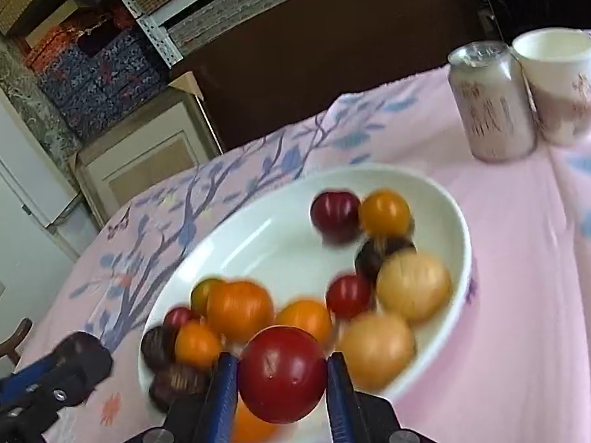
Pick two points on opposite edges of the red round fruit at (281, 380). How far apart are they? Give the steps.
True size ≈ 3.3 cm
Edge pixels: (279, 424), (284, 325)
Apparent size = √((284 − 279)² + (424 − 325)²) = 99 px
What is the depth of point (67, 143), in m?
1.432
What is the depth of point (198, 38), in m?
1.077
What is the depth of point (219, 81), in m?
1.101
